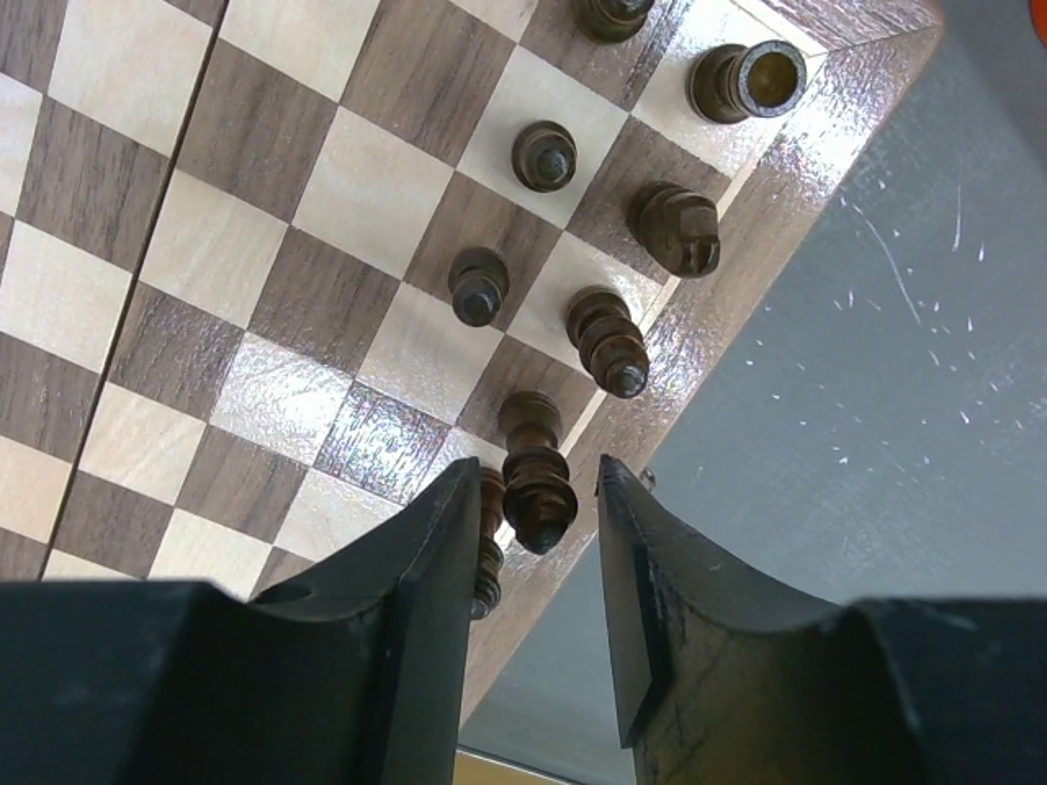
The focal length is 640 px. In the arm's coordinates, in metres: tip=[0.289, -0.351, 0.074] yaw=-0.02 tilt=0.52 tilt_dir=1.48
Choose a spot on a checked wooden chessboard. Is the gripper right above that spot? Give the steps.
Checked wooden chessboard: at (249, 183)
Going straight down, the gripper lands at: (536, 475)
Gap right in the image: about -0.066 m
Gap up in the image: about 0.065 m
Image right, in the arm's axes = (cos(yaw), sin(yaw)) = (cos(-0.02), sin(-0.02)) = (1.000, -0.020)
Image up, in the arm's axes = (-sin(yaw), cos(yaw)) = (0.020, 1.000)
Move = gap right * image right + gap up * image up = -0.066 * (1.000, -0.020) + 0.065 * (0.020, 1.000) = (-0.065, 0.066) m
Target = tip + move = (0.289, -0.351) + (-0.065, 0.066) = (0.224, -0.285) m
Distance to move = sqrt((-0.065)^2 + 0.066^2) = 0.093 m
Lined up (within 0.02 m)? 0.093 >= 0.02, so no
